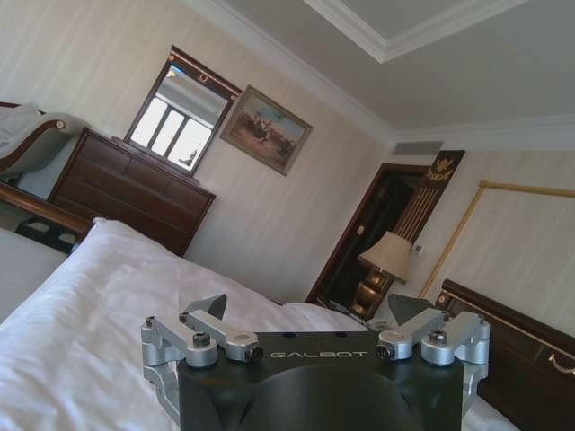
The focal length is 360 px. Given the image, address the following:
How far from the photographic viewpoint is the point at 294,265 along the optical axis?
4.03 m

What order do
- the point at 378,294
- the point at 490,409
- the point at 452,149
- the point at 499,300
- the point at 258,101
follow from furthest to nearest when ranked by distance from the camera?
the point at 258,101
the point at 452,149
the point at 378,294
the point at 499,300
the point at 490,409

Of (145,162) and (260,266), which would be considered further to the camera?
(260,266)

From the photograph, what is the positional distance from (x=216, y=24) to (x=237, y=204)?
173.8 cm

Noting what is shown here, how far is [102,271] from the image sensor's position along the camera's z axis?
1.09 metres

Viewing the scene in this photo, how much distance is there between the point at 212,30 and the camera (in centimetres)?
333.6

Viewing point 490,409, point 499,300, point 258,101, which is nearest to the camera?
point 490,409

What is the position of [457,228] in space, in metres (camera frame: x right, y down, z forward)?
(1.283, 0.058, 2.698)

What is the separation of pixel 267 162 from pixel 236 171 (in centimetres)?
33.8

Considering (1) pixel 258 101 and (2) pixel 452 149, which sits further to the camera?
(1) pixel 258 101

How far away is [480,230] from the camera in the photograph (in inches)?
99.29

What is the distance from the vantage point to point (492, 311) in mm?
2115

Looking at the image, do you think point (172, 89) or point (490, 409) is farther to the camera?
point (172, 89)

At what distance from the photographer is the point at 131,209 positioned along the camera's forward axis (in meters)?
2.97

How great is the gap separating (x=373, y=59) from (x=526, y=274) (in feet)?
6.47

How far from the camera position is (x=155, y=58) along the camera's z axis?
127.36 inches

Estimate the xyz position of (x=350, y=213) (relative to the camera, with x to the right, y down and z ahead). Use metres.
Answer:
(0.713, -0.089, 4.135)

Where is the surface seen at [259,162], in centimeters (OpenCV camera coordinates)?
(-31.7, -61.4, 370.3)

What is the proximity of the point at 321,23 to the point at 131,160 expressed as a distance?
188.2 centimetres

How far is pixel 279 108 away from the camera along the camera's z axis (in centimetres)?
365.9

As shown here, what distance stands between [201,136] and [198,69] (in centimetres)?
60.4

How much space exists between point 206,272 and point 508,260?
1871mm

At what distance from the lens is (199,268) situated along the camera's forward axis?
163.7 centimetres
